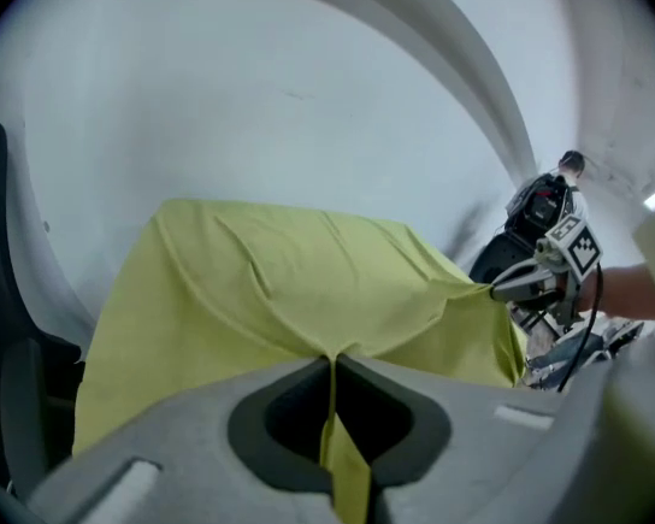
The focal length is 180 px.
Need the camera-distance difference: the surface at (444,160) minus the surface at (193,182). Answer: ~10.1 inches.
Say the depth of the surface at (204,204). Answer: ~14.7 inches.
Which is nearer in depth, the surface at (481,145) or the surface at (223,183)? Answer: The surface at (223,183).
i need the depth for the surface at (360,118) Answer: ~18.5 inches.
In this picture, how far from the camera is the surface at (471,213)? Answer: ~39.2 inches.
Estimate the true distance between the surface at (223,183) and the surface at (360,118). Answer: ~17.5 inches.
